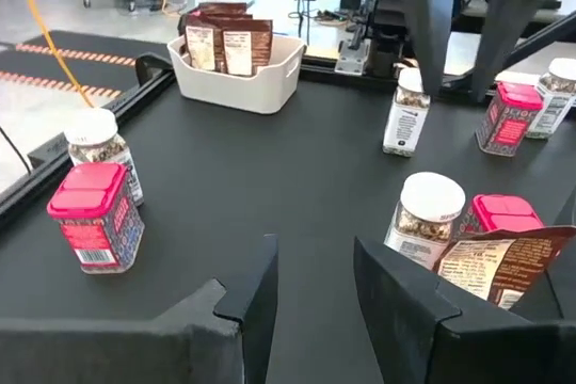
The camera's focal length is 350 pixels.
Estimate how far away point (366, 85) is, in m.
0.627
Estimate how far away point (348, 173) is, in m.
0.443
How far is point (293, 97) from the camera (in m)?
0.595
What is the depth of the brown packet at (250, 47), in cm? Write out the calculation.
Actual span ~ 6.9 cm
Edge pixels: (224, 47), (271, 47)
Apparent span = 271 - 224 = 47 px
Depth = focal length * actual span / apparent span = 350 * 6.9 / 47 = 51.4 cm
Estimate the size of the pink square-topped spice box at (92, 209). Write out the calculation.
Actual span ~ 10.0 cm
Edge pixels: (79, 166), (113, 272)
Apparent span = sqrt((113 - 79)**2 + (272 - 166)**2) = 111 px
